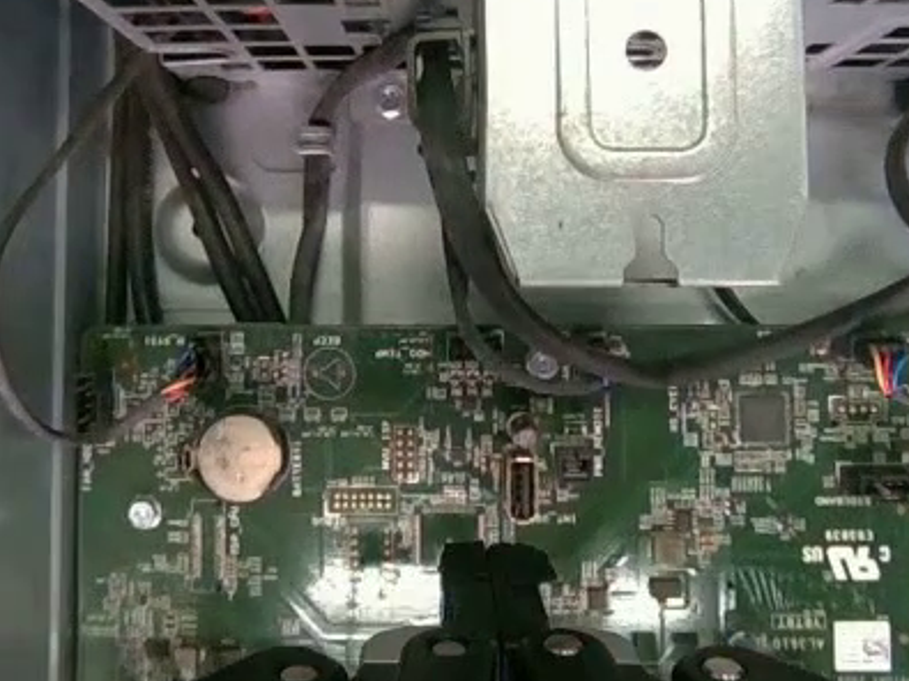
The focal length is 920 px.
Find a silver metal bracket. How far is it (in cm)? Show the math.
Location: (645, 67)
Endpoints: (484, 1), (799, 1)
Size in the image = 799 - 484 = 315 px
Real size: about 4.8 cm
Distance = focal length * real size / size in the image = 920 * 4.8 / 315 = 14.0 cm
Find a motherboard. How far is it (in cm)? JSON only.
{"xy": [776, 511], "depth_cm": 21.4}
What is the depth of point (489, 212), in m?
0.137
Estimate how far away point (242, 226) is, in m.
0.228
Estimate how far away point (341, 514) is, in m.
0.216
